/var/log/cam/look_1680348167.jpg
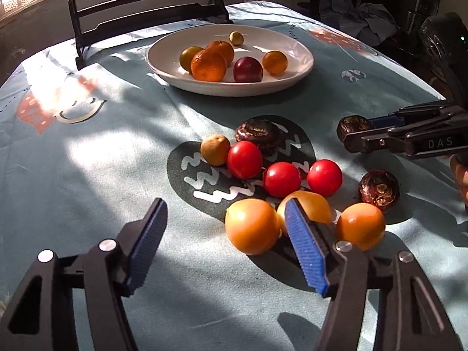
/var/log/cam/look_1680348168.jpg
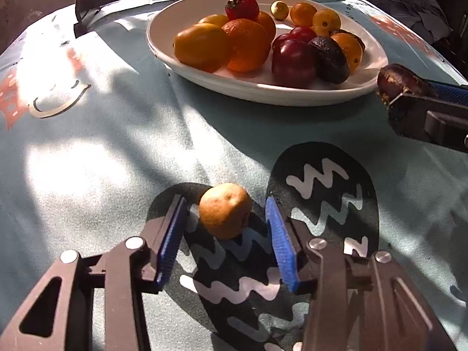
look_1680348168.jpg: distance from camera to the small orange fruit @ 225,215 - 103 mm
